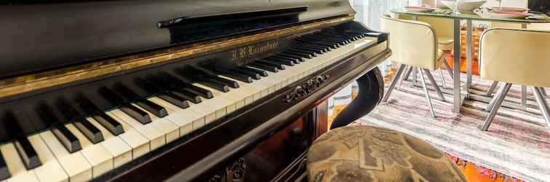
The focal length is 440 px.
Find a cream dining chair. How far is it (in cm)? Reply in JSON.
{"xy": [413, 52], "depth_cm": 317.3}
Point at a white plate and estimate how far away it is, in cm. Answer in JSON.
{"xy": [509, 9], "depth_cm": 336.0}
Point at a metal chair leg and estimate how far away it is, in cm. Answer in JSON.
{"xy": [426, 93], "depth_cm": 331.0}
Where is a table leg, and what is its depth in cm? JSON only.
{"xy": [457, 68], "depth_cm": 334.3}
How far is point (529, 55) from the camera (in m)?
2.686
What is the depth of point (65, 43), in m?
1.290
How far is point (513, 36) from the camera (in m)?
2.695
